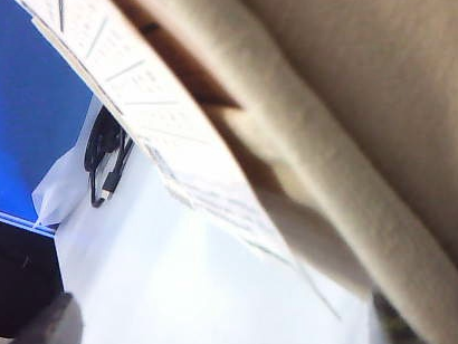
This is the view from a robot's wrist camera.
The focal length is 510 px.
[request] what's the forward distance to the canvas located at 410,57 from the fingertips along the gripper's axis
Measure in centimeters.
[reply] 2.3 cm
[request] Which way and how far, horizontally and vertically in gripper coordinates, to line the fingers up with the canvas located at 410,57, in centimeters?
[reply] right: 3.4 cm, up: 3.9 cm
